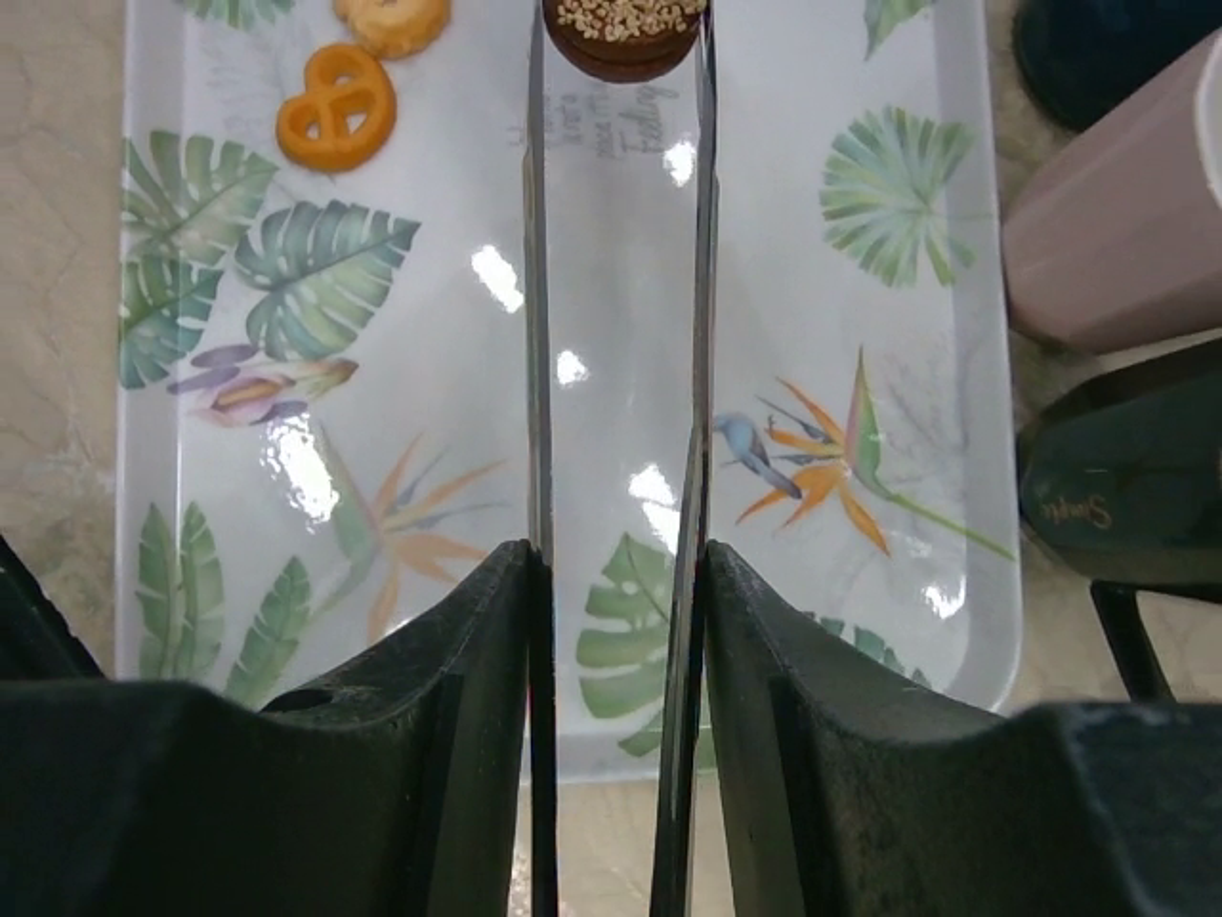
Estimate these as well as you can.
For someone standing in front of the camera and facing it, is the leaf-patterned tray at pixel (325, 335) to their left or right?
Right
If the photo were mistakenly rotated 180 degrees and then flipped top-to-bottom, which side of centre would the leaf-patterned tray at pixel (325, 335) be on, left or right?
Right
